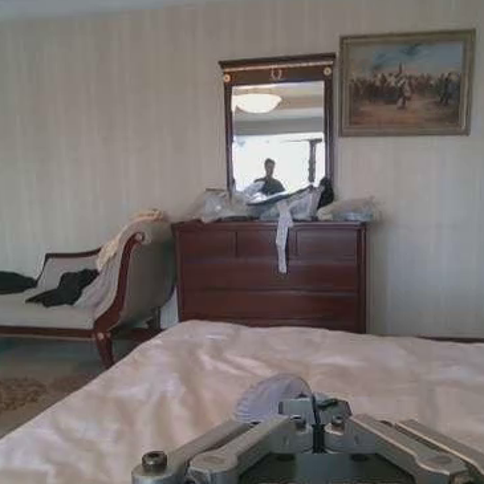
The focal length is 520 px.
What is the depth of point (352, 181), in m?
3.410
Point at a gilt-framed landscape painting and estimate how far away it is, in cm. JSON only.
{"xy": [406, 81], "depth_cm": 322.7}
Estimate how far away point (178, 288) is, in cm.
323.3
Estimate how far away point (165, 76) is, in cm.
352.6
